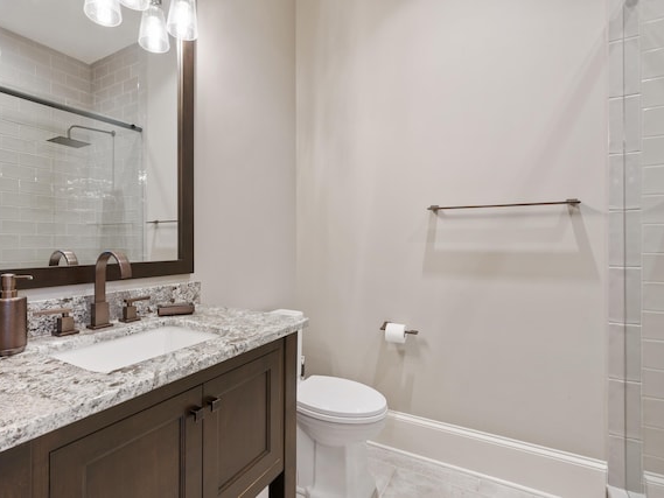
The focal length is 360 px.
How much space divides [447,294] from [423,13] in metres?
1.48

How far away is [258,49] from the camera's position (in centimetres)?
196

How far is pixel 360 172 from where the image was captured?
2120 mm

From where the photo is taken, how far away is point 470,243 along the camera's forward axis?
184 cm

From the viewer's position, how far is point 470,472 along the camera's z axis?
1.82 metres

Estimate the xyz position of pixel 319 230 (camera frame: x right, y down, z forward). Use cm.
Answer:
(-8, -12, 226)

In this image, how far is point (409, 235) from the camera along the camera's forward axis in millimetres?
1988

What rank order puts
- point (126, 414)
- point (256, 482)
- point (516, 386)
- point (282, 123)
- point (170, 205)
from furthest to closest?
point (282, 123), point (516, 386), point (170, 205), point (256, 482), point (126, 414)

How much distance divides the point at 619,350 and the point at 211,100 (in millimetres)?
2097

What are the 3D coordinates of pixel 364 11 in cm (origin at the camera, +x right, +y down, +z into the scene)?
(18, -136, 208)

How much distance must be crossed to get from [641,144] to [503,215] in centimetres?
56

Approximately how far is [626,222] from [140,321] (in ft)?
6.37

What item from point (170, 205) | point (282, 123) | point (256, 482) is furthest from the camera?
point (282, 123)

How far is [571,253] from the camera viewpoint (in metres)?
1.65

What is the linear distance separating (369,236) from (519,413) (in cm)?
114

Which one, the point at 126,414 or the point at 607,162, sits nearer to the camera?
the point at 126,414

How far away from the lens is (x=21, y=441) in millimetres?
533

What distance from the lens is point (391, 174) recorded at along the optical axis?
2.03 metres

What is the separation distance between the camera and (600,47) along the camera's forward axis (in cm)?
159

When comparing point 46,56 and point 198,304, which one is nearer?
point 46,56

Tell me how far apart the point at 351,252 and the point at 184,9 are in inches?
55.1

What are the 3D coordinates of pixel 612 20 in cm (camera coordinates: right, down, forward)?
(117, -96, 156)

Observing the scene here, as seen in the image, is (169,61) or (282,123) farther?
(282,123)
